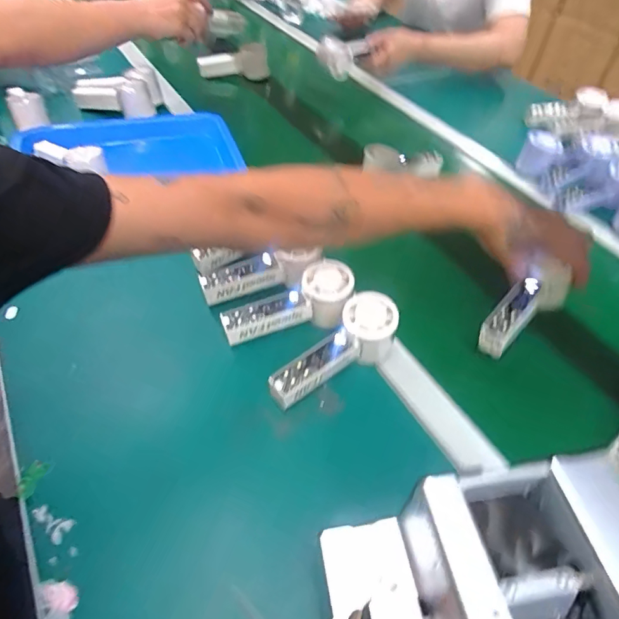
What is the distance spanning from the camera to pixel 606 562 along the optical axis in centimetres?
24.1

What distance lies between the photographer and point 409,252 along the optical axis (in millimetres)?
639

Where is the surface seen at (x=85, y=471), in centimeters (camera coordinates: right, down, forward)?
(-26.7, 19.3, 54.2)

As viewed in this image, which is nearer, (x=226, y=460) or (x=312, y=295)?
(x=312, y=295)

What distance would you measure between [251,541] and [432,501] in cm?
33.0

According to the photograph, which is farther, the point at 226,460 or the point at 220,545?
the point at 226,460

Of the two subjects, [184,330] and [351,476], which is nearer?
[351,476]

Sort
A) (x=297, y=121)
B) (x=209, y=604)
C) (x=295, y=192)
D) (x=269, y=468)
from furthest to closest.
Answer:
(x=297, y=121) → (x=269, y=468) → (x=209, y=604) → (x=295, y=192)

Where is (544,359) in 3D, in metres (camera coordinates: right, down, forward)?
(0.287, 0.061, 0.558)

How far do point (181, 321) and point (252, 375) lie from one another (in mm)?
121

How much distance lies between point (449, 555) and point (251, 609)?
0.317 m

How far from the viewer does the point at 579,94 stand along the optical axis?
951 mm

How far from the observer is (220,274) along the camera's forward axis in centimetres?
53.5

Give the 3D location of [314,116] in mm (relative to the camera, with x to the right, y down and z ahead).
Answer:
(11, -445, 1058)

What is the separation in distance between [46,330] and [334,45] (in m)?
0.809

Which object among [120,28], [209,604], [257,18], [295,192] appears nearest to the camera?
[295,192]

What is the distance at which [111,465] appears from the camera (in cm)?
55.1

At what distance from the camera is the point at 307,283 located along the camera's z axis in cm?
50.3

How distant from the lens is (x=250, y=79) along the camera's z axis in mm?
1063

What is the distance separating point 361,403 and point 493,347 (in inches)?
6.37

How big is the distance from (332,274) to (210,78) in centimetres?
80.2

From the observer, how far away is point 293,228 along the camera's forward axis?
1.341ft

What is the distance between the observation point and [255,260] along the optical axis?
0.540 metres
